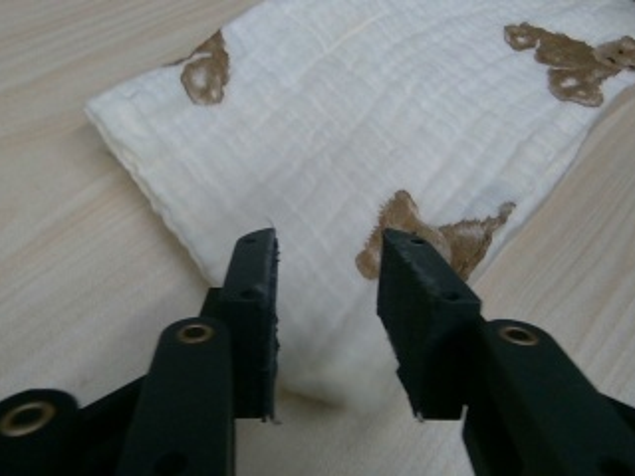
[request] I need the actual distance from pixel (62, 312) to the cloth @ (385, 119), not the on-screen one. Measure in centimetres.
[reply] They're about 15.0cm apart.
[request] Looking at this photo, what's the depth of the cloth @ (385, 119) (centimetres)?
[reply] Roughly 19.5cm.
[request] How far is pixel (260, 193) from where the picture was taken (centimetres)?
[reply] I'd estimate 16.5cm.
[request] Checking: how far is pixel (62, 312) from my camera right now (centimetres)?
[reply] 13.1cm, roughly.
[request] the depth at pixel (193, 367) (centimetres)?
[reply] Maybe 6.2cm.
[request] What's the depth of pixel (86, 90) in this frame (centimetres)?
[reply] About 17.3cm.
